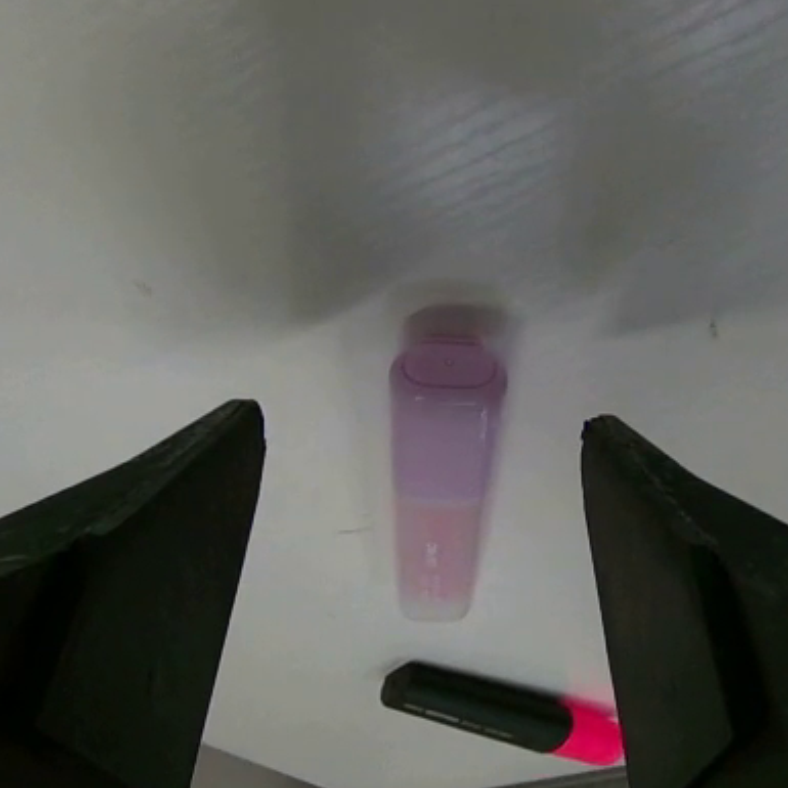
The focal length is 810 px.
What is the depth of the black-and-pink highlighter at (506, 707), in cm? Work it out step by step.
Physical span ~ 2.2 cm
Edge pixels: (499, 738), (513, 683)
Span in pixels = sqrt((513 - 499)**2 + (738 - 683)**2) = 57 px
Depth = focal length * physical span / span in pixels = 810 * 2.2 / 57 = 31.3 cm
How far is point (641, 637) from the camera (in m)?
0.097
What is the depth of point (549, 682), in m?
0.317
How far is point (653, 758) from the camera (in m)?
0.092
